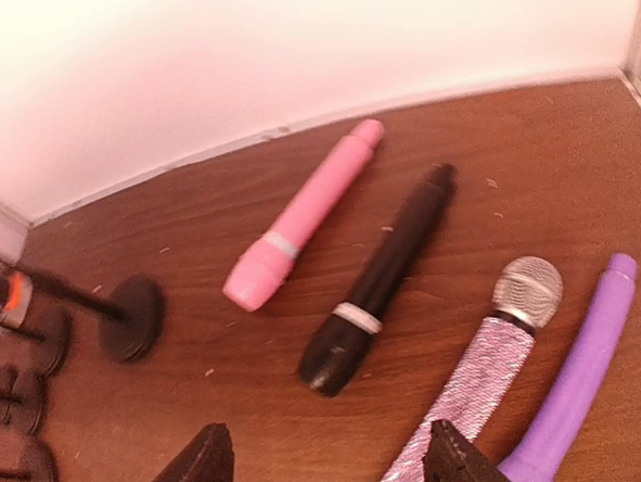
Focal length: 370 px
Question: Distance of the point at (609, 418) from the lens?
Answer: 20.3 centimetres.

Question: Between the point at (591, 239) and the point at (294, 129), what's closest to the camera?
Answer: The point at (591, 239).

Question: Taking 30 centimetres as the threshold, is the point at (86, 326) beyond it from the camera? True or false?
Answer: True.

